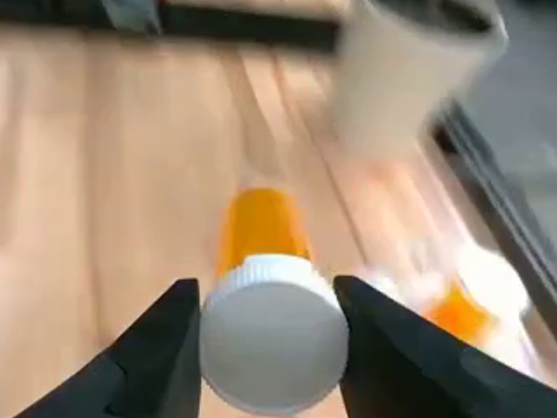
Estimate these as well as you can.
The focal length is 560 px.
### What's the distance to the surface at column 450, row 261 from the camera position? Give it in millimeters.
Maybe 486 millimeters.

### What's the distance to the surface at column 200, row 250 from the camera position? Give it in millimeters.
Maybe 421 millimeters.

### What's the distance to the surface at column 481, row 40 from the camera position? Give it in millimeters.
Maybe 493 millimeters.

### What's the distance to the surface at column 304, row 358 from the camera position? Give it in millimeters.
Maybe 92 millimeters.

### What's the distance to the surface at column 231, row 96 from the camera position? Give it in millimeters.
Maybe 566 millimeters.

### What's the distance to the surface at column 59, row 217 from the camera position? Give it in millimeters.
Maybe 405 millimeters.

